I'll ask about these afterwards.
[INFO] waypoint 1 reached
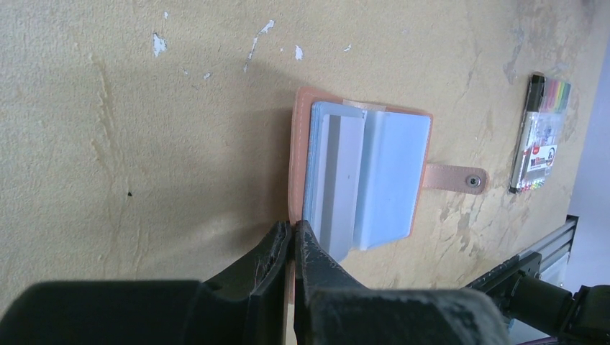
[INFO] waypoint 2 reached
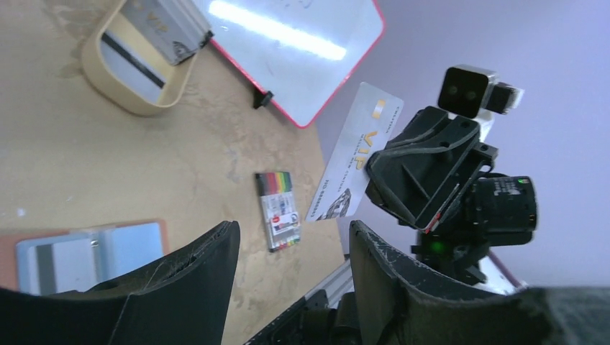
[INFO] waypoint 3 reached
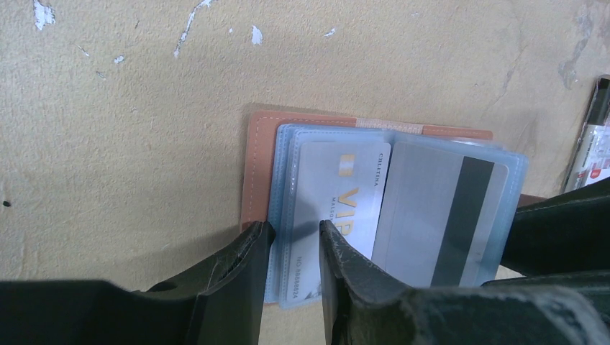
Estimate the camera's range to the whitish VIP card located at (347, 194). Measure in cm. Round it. about 16 centimetres
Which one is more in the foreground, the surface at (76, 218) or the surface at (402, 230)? the surface at (76, 218)
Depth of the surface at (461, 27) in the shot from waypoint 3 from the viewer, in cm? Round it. about 18 centimetres
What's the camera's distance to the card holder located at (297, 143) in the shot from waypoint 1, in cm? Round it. about 15 centimetres
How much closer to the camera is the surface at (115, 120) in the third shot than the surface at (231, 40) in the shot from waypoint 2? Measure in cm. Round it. 39 centimetres
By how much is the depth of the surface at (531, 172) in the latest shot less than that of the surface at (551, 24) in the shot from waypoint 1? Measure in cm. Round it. 9 centimetres
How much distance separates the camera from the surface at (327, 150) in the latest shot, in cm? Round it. about 15 centimetres
